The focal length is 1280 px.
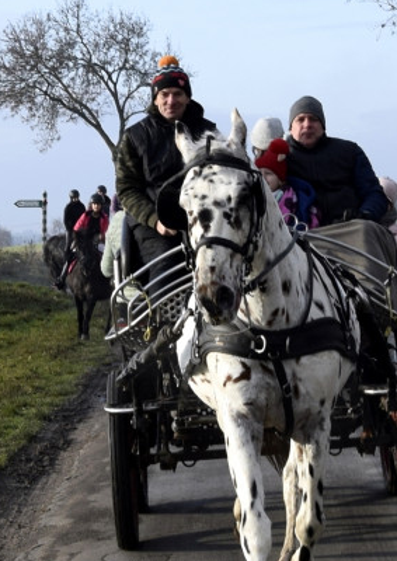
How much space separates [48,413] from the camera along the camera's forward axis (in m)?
13.0

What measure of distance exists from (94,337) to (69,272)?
1145 mm

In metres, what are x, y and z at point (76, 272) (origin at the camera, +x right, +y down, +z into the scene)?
(-1.92, -0.12, 20.10)

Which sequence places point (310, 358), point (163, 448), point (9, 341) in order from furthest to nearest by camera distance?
point (9, 341), point (163, 448), point (310, 358)

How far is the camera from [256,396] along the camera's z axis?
18.8 ft

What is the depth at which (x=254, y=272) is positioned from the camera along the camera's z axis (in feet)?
18.5

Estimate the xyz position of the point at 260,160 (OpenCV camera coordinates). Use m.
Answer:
(0.36, -0.70, 7.51)

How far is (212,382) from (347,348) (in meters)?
0.70

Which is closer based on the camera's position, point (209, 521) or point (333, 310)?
point (333, 310)

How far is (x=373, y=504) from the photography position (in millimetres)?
8134

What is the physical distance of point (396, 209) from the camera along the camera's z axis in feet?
31.8

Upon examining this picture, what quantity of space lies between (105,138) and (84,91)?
234 centimetres

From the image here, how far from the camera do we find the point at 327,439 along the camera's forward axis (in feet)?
19.8

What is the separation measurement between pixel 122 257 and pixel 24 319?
15.6 metres

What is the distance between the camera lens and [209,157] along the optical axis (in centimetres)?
536

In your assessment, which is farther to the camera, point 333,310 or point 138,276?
point 138,276

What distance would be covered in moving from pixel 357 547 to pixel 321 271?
168 centimetres

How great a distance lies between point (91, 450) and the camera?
10.9m

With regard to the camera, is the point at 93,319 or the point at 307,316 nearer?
the point at 307,316

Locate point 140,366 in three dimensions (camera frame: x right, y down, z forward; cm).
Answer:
(-33, 49, 726)

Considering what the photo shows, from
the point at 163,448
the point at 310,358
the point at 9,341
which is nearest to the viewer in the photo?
the point at 310,358

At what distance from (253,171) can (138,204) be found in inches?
82.0

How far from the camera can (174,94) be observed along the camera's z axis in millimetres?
7375
